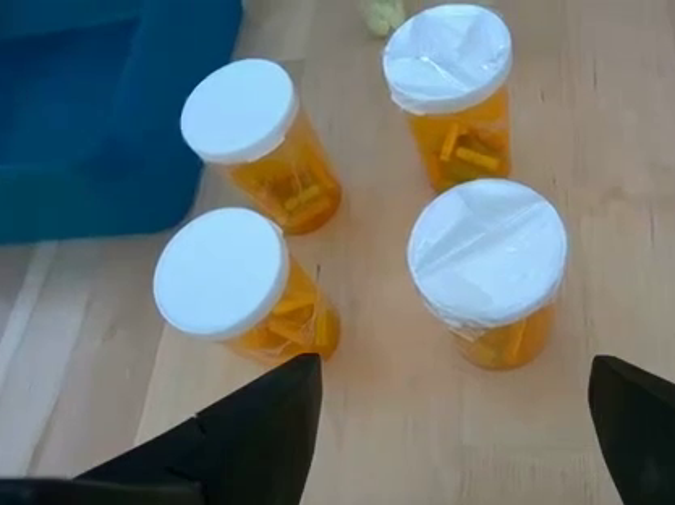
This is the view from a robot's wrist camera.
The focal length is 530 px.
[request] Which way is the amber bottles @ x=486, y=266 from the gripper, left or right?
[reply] Right.
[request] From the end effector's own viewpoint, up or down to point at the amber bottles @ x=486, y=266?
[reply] Up.
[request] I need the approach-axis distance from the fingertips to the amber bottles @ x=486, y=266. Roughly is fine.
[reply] About 4 centimeters.
